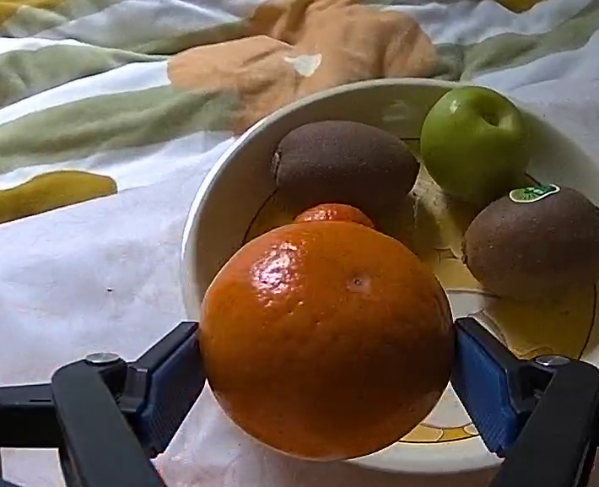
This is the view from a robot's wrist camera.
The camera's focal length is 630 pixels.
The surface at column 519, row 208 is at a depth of 0.247 metres.
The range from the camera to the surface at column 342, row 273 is 0.134 metres.
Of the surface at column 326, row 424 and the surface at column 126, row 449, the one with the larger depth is the surface at column 326, row 424.
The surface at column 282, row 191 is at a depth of 0.287 metres.
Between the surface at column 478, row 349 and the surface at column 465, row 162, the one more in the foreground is the surface at column 478, row 349.
